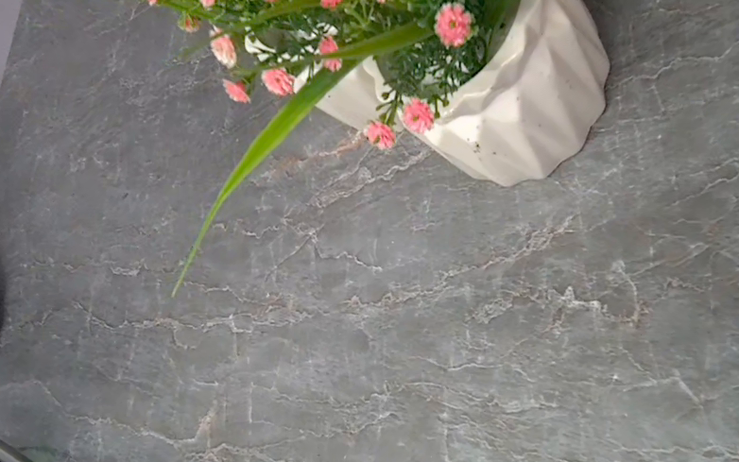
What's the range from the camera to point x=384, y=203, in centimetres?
36 centimetres
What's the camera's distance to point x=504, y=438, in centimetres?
29 centimetres
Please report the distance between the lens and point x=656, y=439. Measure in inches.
10 inches
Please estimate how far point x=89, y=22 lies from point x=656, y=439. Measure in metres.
0.57 metres
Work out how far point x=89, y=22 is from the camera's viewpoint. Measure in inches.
24 inches
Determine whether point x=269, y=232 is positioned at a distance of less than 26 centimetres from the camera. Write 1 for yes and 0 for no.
0
